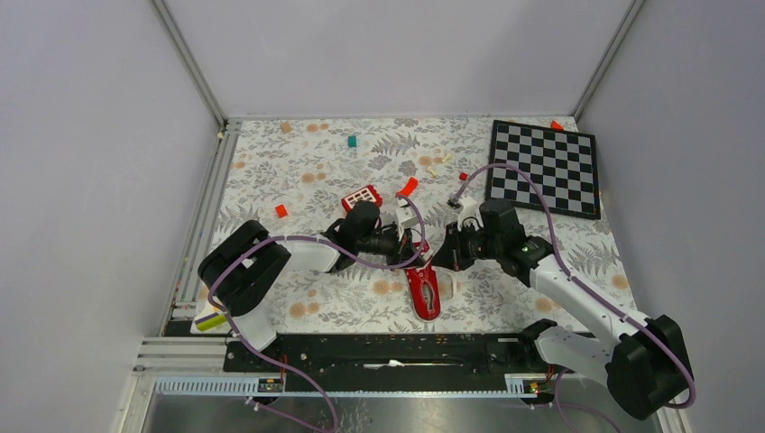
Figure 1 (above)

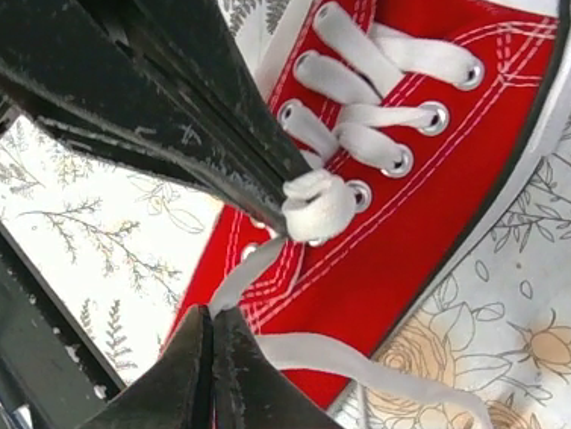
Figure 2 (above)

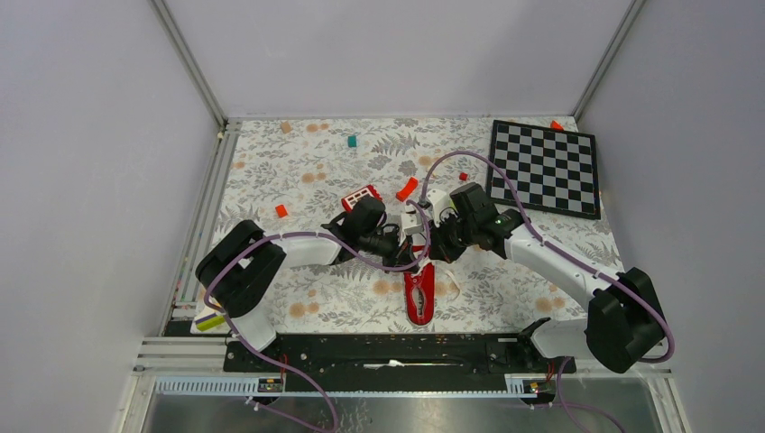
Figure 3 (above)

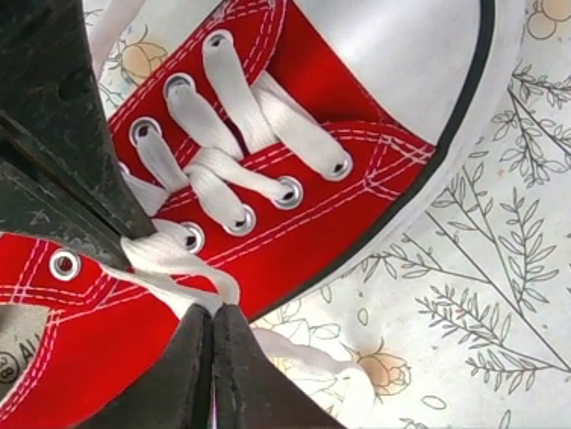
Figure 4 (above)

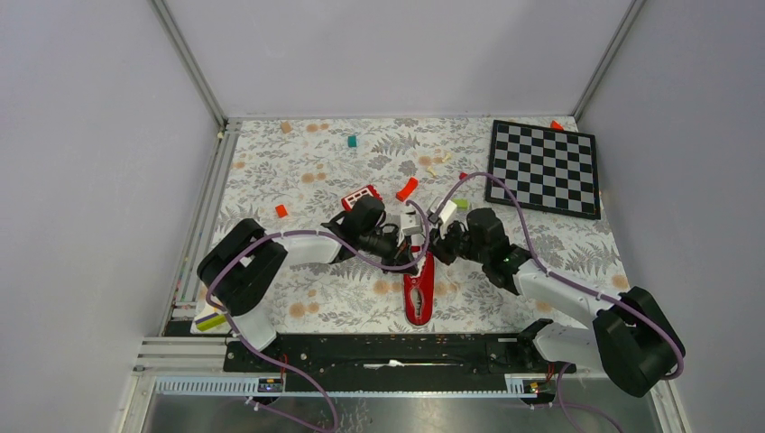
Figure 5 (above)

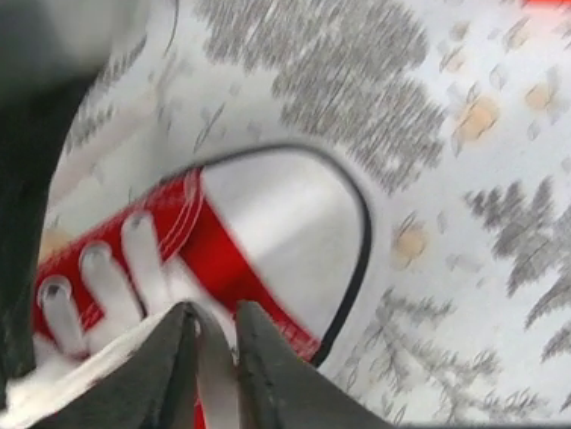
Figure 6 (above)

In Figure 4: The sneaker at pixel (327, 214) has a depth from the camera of 19.5 centimetres.
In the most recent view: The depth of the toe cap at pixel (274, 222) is 20.2 centimetres.
